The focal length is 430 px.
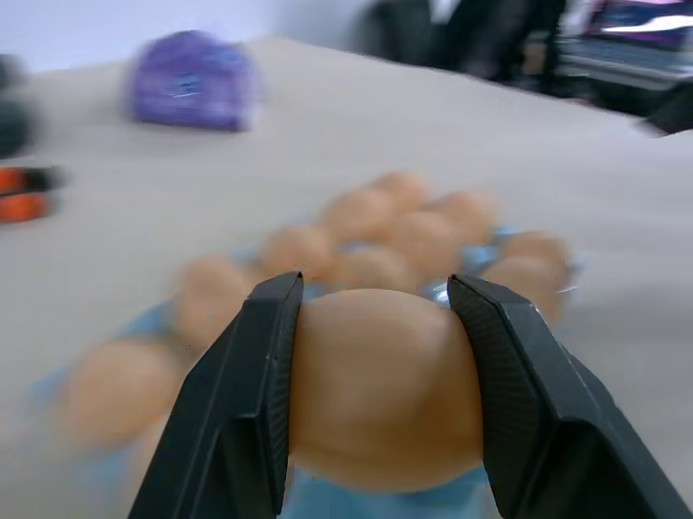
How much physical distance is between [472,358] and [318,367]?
29mm

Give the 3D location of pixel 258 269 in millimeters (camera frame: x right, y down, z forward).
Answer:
(-45, 4, 218)

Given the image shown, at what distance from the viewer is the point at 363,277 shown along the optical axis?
199 millimetres

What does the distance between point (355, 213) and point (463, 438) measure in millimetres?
191

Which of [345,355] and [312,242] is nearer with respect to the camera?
[345,355]

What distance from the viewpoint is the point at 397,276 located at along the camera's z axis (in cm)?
20.0

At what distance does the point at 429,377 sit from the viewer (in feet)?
0.252

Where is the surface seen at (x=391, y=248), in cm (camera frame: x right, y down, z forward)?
(2.4, -0.7, 22.7)

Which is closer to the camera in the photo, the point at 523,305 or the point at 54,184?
the point at 523,305

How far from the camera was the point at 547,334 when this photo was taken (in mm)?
70

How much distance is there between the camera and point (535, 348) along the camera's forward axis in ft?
0.218

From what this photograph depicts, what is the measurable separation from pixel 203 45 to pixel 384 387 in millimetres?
459

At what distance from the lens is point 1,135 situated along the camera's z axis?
34.1 cm

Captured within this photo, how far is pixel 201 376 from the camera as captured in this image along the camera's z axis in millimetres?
64

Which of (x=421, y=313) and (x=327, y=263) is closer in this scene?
(x=421, y=313)

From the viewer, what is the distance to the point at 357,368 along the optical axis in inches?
3.07

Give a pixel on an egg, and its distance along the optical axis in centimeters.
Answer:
[384, 386], 7.6 centimeters
